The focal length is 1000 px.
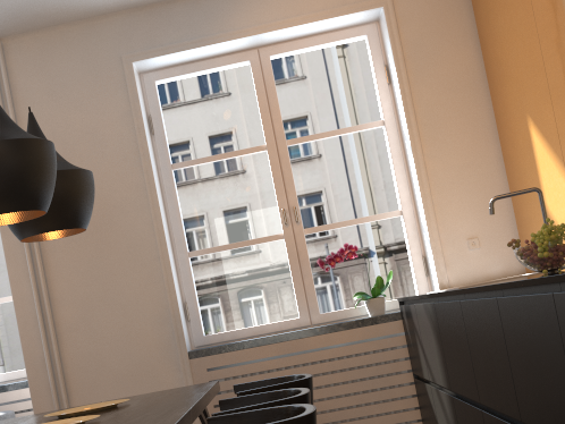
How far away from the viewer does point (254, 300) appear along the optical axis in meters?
56.3

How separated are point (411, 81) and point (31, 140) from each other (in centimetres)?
297

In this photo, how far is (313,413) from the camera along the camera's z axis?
2.46 metres

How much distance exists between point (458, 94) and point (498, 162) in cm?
43

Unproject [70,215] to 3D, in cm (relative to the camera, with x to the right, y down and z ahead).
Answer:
(-84, 1, 392)

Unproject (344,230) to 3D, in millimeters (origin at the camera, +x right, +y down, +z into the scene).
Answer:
(3362, 1067, 56201)

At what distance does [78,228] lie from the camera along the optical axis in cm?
398

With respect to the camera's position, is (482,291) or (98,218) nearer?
(482,291)

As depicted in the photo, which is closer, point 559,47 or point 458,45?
point 559,47

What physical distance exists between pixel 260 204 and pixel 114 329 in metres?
51.4

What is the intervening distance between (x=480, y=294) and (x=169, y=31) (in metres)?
2.99

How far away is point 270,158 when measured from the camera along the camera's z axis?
5.94 meters

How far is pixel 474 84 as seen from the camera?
5749mm

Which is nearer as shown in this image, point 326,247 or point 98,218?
point 98,218

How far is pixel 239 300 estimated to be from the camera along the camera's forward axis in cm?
5638

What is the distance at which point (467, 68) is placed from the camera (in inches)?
227

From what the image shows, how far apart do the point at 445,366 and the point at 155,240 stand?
1992mm

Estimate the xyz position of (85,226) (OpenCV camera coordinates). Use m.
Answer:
(-0.80, 0.05, 4.02)

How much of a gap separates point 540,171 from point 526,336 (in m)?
2.37

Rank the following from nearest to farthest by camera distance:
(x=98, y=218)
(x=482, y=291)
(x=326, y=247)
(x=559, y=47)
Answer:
(x=482, y=291) → (x=559, y=47) → (x=98, y=218) → (x=326, y=247)

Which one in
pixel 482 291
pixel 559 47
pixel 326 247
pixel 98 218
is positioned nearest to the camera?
pixel 482 291

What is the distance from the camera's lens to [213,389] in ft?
13.6

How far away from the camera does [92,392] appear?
557cm
